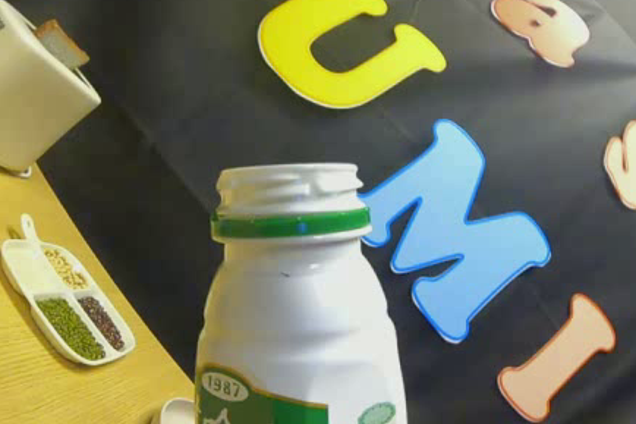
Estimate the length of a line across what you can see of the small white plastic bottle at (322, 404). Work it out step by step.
True size ≈ 4.8 cm
Opposite edges: (196, 408), (405, 403)
Size in the image = √((405 - 196)² + (408 - 403)²) = 209 px
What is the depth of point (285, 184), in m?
0.10
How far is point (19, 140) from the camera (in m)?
0.64
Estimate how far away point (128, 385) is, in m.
0.48
